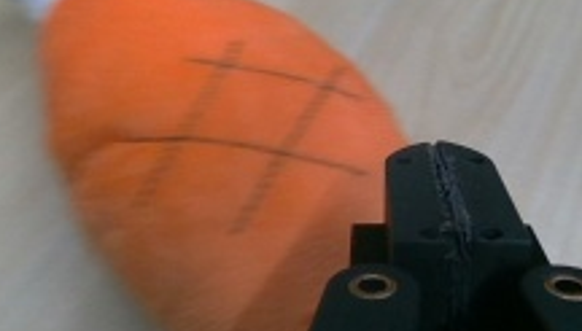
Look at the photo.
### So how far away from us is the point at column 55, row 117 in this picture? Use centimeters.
14.5 cm.

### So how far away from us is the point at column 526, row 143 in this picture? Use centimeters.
18.8 cm.

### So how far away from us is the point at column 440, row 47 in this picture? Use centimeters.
20.7 cm.

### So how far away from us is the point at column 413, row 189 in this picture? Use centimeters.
9.1 cm.

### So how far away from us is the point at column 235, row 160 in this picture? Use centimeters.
13.1 cm.

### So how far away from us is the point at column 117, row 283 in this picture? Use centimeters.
15.8 cm.

